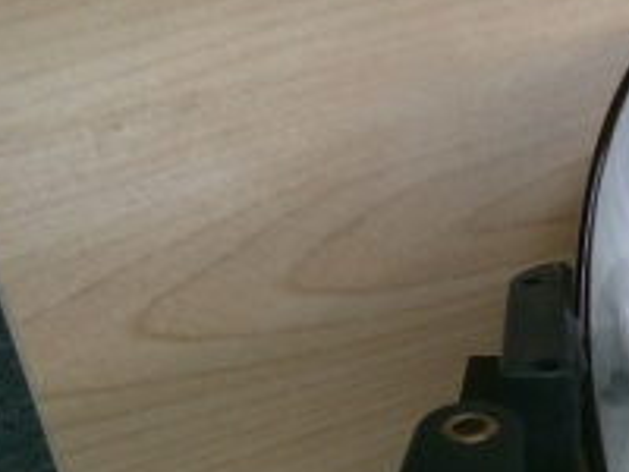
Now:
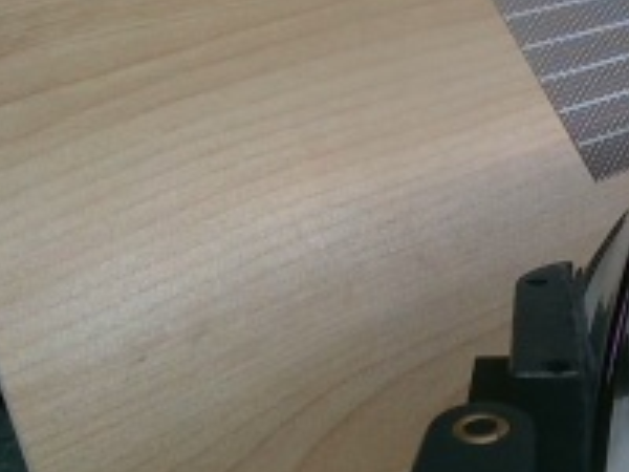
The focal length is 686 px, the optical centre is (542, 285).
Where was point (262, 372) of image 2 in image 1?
[258, 160]
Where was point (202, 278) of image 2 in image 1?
[193, 43]
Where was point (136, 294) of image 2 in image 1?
[113, 50]
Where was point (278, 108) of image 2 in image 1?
out of view
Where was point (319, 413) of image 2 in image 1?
[321, 214]
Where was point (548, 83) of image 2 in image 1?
out of view
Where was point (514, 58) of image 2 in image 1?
out of view
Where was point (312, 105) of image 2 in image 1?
out of view
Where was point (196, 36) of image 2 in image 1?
out of view
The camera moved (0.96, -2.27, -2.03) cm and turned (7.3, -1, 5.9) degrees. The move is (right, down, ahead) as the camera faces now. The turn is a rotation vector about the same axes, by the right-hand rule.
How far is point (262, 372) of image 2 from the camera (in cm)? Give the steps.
In image 1: (258, 160)
Lens distortion: small
With the camera's turn undone = (258, 160) rotated by (-7.3, 1, -5.9) degrees = (269, 278)
Shift in y = 278 − 372 = -94 px
Pixels from centre = 278 − 285 = -7 px
Depth = (focal length × move down − pixels from centre × move ahead) / shift = (686 × (-2.27) − (-7) × (-2.03)) / (-94) = (-1557.22 − 14.21) / (-94) = -1571.43 / (-94) = 16.7 cm
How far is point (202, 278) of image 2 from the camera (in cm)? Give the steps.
In image 1: (193, 43)
Lens distortion: small
With the camera's turn undone = (193, 43) rotated by (-7.3, 1, -5.9) degrees = (201, 174)
Shift in y = 174 − 278 = -104 px
Pixels from centre = 174 − 285 = -111 px
Depth = (focal length × move down − pixels from centre × move ahead) / shift = (686 × (-2.27) − (-111) × (-2.03)) / (-104) = (-1557.22 − 225.33) / (-104) = -1782.55 / (-104) = 17.1 cm
